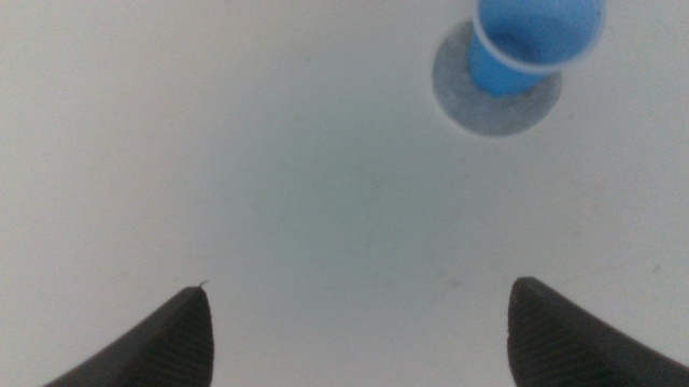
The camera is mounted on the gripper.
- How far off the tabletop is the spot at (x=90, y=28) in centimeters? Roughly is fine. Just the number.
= 0
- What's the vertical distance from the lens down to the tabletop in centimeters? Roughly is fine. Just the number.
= 34
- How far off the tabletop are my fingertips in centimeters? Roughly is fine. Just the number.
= 21
